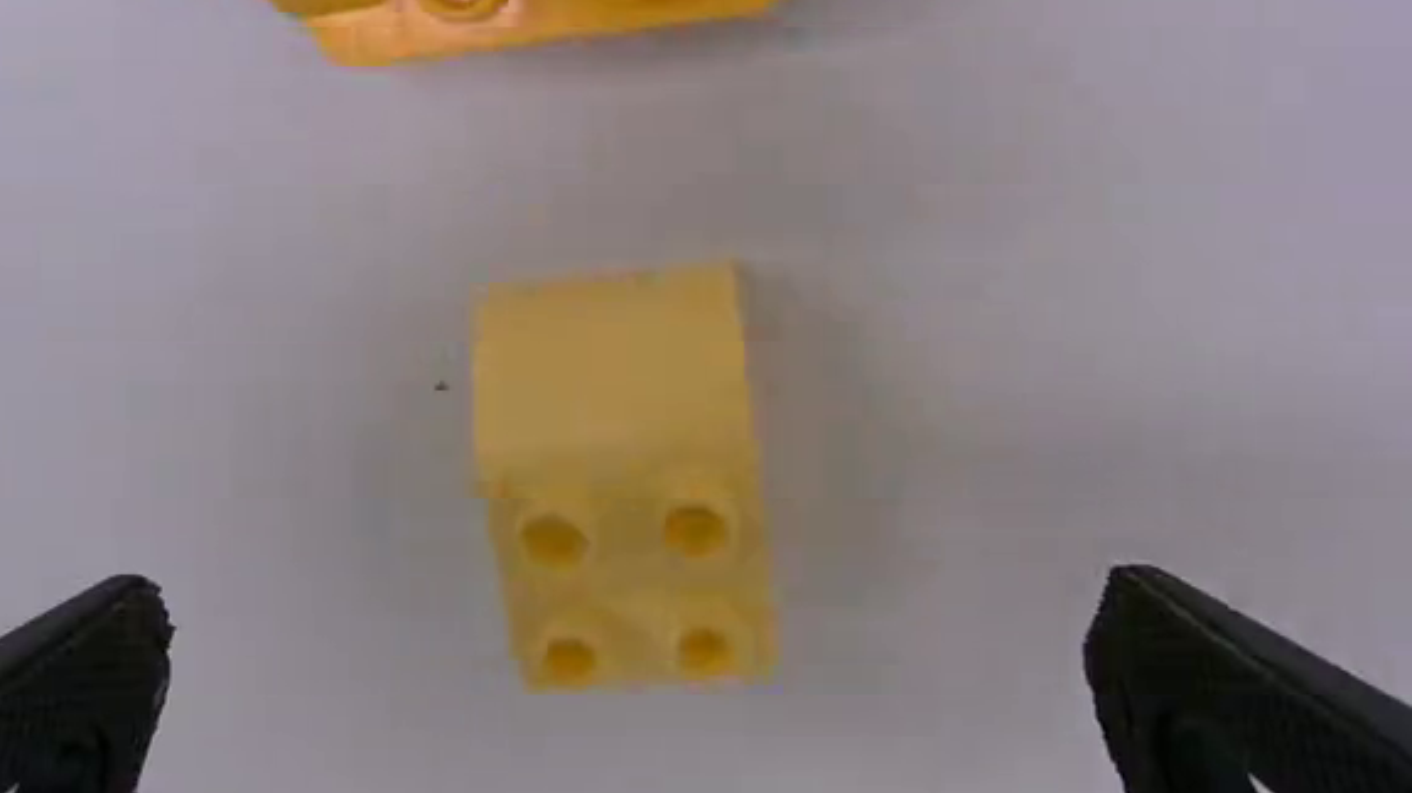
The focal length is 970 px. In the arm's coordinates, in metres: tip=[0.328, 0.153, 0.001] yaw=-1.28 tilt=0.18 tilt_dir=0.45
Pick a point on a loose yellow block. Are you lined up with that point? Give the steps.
Loose yellow block: at (620, 470)
Where the gripper would land: (640, 539)
Offset right in the image ~ -0.003 m
Offset up in the image ~ 0.008 m
Image right, in the arm's axes = (cos(yaw), sin(yaw)) = (cos(-1.28), sin(-1.28)) = (0.287, -0.958)
Image up, in the arm's axes = (-sin(yaw), cos(yaw)) = (0.958, 0.287)
Move = offset right * image right + offset up * image up = -0.003 * (0.287, -0.958) + 0.008 * (0.958, 0.287) = (0.007, 0.005) m
Target = tip + move = (0.328, 0.153) + (0.007, 0.005) = (0.335, 0.158) m
Distance to move = sqrt(0.007**2 + 0.005**2) = 0.009 m
Lined up (within 0.02 m)? 0.009 < 0.02, so yes
